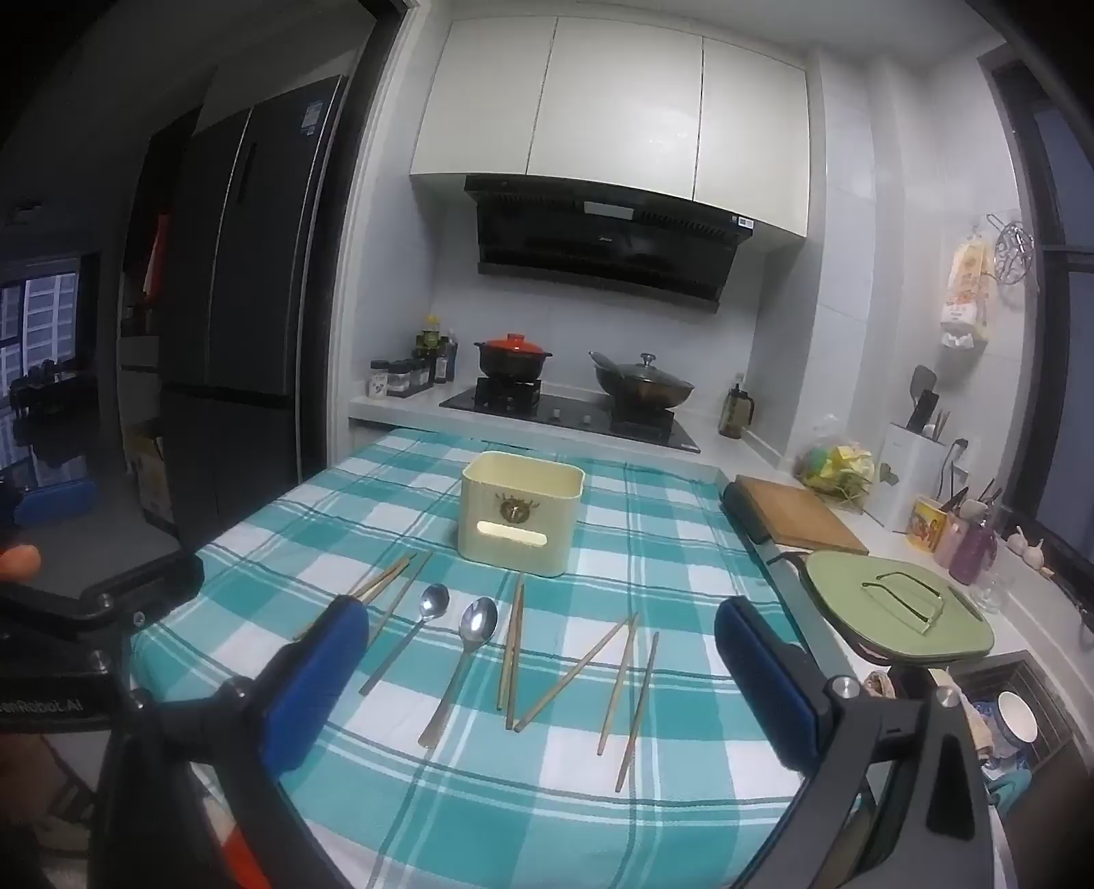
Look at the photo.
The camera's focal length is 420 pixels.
What's the cream utensil box at (x=518, y=505)'s width? (in inches) A rough figure will do. Tell me briefly. Probably around 6 inches.
Which object has the greater depth, the silver metal spoon at (x=480, y=619) or the wooden cutting board? Tell me briefly. I think the wooden cutting board.
How much distance separates the camera from the cream utensil box at (x=518, y=505)? (in inches) A rough figure will do. Tell me briefly. Roughly 21 inches from the viewpoint.
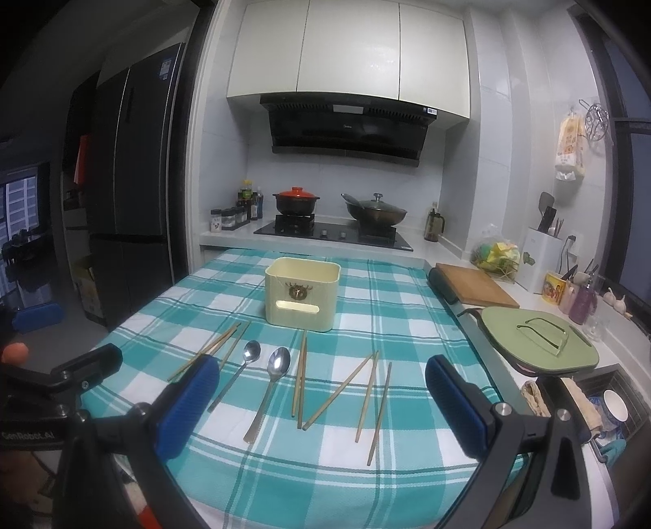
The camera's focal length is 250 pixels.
What's the cream rectangular plastic utensil holder at (x=299, y=287)'s width? (in inches) A rough figure will do. Tell me briefly. Probably around 6 inches.
Which object has the greater depth, the wooden board or the chopstick at (x=369, y=357)? Tell me briefly. I think the wooden board.
How much distance separates the camera from the cream rectangular plastic utensil holder at (x=299, y=287)? (in inches) A rough figure will do. Tell me briefly. Roughly 21 inches from the viewpoint.
